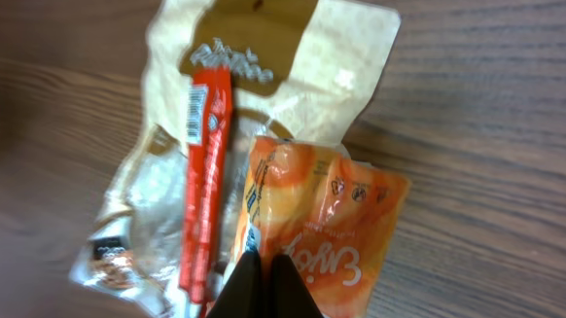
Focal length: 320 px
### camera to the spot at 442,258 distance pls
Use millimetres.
Roughly 163 mm.

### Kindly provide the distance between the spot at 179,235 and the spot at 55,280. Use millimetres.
It's about 201 mm.

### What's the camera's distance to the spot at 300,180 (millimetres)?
Approximately 95 mm.

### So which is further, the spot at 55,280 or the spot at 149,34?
The spot at 55,280, it's more distant.

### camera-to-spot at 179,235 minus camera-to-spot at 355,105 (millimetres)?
The spot at 179,235 is 35 mm farther back.

